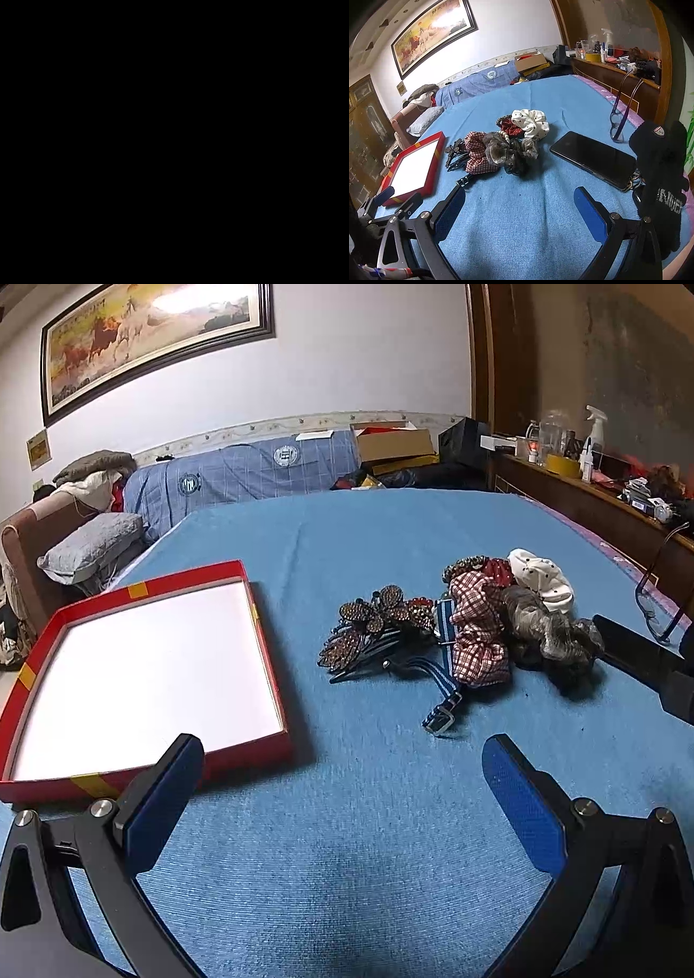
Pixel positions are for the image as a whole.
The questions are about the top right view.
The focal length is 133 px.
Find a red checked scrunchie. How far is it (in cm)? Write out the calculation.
Pixel: (478, 155)
Edges: (480, 132), (481, 173)
Span in the image = √((481 - 480)² + (173 - 132)²) = 41 px
Actual span ≈ 7.9 cm
Distance from the camera = focal length × actual span / span in the image = 133 × 7.9 / 41 = 25.6 cm
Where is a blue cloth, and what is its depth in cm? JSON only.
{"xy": [521, 226], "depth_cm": 16.4}
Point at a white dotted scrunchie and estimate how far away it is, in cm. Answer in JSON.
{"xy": [532, 125], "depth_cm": 25.5}
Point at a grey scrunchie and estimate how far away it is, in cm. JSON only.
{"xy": [498, 148], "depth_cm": 21.5}
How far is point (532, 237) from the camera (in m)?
0.15
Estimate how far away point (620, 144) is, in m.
0.22
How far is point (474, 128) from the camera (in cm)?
42.9
